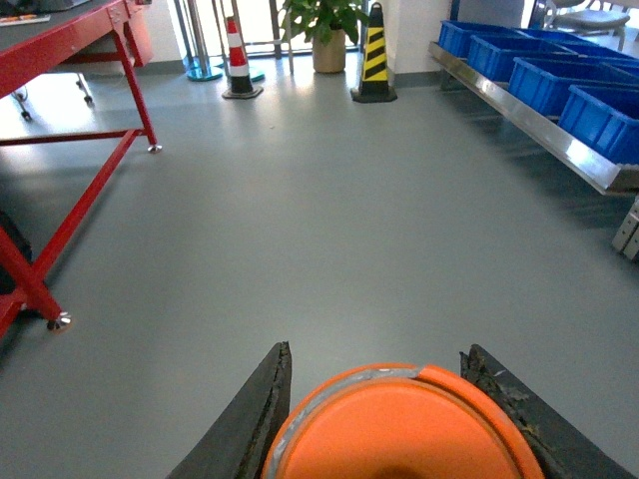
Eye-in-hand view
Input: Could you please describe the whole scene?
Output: This is an indoor space with a wide, mostly clear grey floor. A red metal frame on casters stands on the left, and a row of plastic bins sits on a metal surface on the right. Traffic cones and a potted plant are at the back, and a rounded orange object is held between dark gripper fingers in the foreground.
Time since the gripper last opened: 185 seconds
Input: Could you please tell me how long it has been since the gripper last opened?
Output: 185 seconds.
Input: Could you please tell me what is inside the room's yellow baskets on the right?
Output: The baskets are actually blue.
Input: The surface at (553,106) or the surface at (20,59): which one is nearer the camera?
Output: surface at (20,59)
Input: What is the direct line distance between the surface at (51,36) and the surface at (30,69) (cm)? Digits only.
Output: 23.2
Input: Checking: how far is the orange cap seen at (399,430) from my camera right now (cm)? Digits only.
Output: 6.6
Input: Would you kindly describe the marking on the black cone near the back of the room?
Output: It has diagonal yellow and black stripes.
